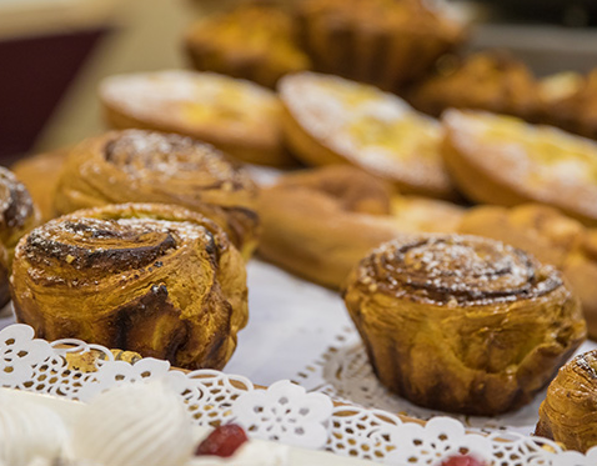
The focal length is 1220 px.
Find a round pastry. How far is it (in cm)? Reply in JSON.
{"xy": [462, 322], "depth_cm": 40.9}
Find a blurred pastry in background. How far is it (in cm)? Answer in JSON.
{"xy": [199, 110], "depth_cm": 66.5}
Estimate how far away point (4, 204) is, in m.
0.427
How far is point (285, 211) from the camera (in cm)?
54.0
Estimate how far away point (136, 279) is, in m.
0.383
